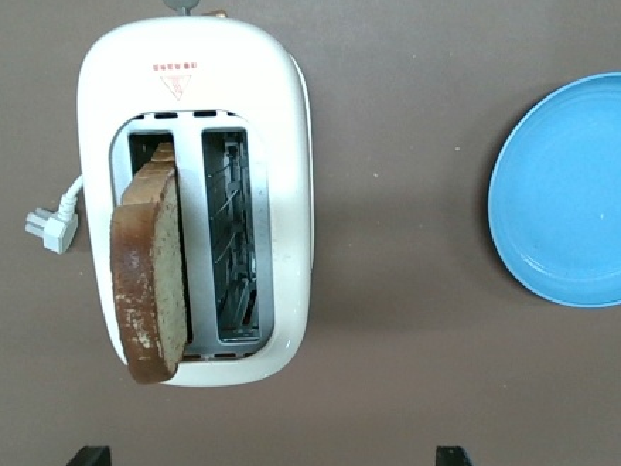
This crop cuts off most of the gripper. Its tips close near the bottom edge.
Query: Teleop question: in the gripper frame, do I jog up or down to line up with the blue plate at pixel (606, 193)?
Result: up
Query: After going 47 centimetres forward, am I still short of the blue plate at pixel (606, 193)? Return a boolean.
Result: false
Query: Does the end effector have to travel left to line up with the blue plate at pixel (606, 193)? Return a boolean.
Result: false
